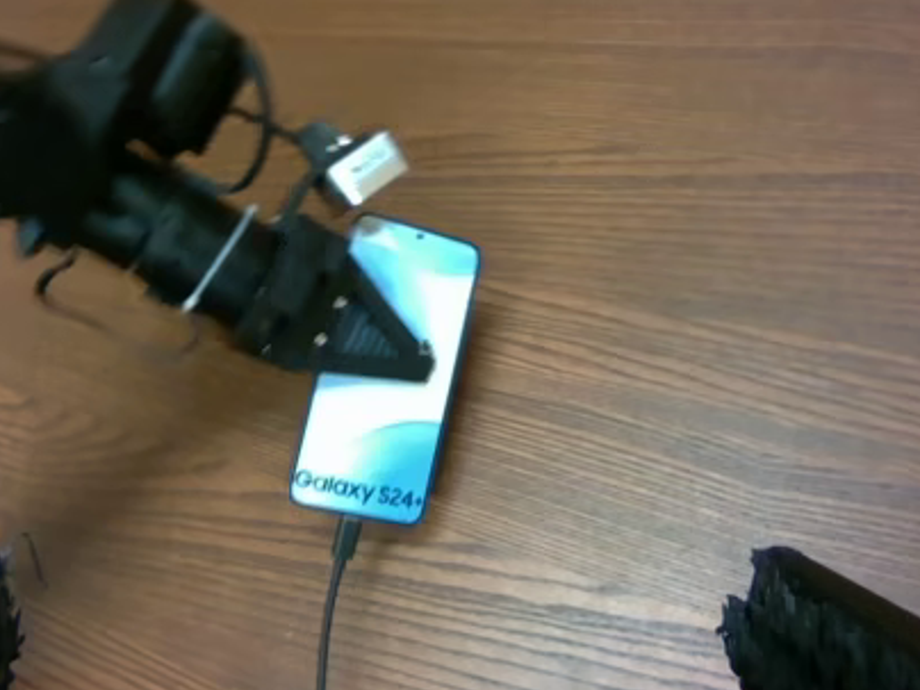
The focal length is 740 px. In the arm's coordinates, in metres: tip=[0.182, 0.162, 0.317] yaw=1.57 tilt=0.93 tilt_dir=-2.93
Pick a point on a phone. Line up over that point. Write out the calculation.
Phone: at (365, 465)
Spot straight below the gripper: (569, 660)
Error right in the picture ≈ -0.093 m
Error up in the picture ≈ 0.093 m
Picture right, in the arm's axes = (cos(yaw), sin(yaw)) = (cos(1.57), sin(1.57)) = (0.001, 1.000)
Picture up, in the arm's axes = (-sin(yaw), cos(yaw)) = (-1.000, 0.001)
Move = error right × picture right + error up × picture up = -0.093 × (0.001, 1.000) + 0.093 × (-1.000, 0.001) = (-0.093, -0.093) m
Target = tip + move = (0.182, 0.162) + (-0.093, -0.093) = (0.089, 0.069) m
Length of the move = √((-0.093)² + (-0.093)²) = 0.132 m
Lined up to begin with (within 0.02 m)? 0.132 ≥ 0.02, so no
